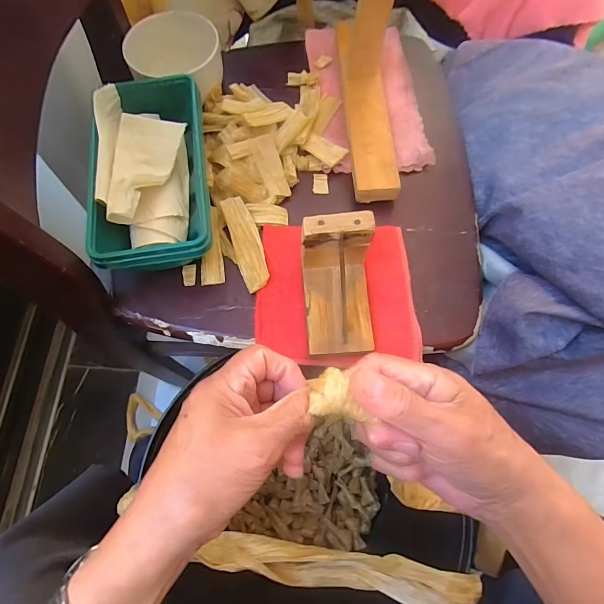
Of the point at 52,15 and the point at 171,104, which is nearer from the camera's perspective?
the point at 52,15

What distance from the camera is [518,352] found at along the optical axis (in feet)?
1.170

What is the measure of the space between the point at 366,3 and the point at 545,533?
47.4cm

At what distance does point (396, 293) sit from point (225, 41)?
51.9 cm

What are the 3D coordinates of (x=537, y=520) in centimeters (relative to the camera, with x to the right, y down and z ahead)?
(13.5, 12.6, 21.8)

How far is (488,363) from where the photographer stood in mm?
378

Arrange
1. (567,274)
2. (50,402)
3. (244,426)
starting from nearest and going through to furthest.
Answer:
(244,426), (567,274), (50,402)

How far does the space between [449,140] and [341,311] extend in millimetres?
259

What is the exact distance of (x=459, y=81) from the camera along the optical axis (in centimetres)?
54.9

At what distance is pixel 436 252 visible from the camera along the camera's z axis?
40.9cm

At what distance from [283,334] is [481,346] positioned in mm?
198

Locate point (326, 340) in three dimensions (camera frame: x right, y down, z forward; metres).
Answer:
(0.022, 0.037, 0.353)

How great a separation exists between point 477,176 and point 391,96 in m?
0.140

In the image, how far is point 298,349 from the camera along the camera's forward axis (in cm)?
36.3

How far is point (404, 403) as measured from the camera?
21.2 cm

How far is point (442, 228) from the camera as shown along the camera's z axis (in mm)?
418

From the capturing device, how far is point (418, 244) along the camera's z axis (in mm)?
413

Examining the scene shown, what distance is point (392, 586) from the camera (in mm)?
340

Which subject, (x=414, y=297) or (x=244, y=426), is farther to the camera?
(x=414, y=297)

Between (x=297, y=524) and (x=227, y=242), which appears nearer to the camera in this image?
(x=227, y=242)

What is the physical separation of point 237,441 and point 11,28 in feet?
1.278

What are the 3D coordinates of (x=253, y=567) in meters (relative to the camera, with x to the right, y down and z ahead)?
(-0.045, 0.246, 0.336)

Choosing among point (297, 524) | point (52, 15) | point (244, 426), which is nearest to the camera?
point (244, 426)
